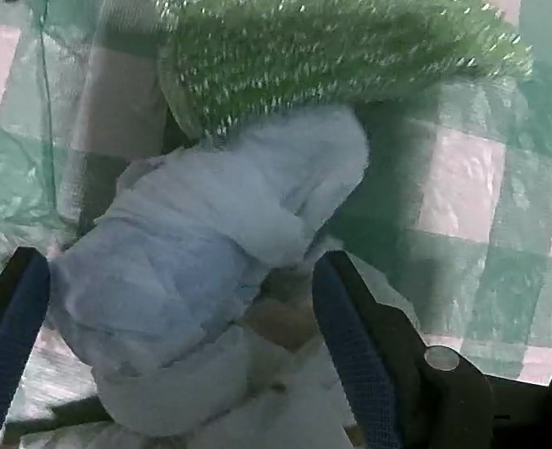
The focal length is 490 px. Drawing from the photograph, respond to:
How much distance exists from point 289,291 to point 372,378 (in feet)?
0.19

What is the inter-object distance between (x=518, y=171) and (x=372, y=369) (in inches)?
4.44

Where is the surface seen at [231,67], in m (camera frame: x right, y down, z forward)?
(-0.012, -0.043, 0.132)

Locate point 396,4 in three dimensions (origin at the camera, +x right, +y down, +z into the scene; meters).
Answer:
(0.037, -0.060, 0.129)

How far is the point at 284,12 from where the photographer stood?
13.1 centimetres

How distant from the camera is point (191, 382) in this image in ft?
0.37

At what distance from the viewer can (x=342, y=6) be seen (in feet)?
0.42

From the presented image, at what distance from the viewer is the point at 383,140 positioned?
15.8cm

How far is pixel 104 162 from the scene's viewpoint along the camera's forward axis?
0.15 meters

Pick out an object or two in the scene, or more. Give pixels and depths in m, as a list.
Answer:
- light blue cloth (200, 242): 0.111 m
- green bubble wrap (328, 18): 0.129 m

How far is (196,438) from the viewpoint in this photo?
0.377 feet

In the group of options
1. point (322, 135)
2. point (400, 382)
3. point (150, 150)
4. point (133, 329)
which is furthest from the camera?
point (150, 150)

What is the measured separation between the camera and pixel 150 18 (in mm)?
146

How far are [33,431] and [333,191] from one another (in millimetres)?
124

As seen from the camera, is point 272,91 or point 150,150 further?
point 150,150

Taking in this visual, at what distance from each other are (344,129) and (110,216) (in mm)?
63

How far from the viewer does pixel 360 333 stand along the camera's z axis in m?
0.09
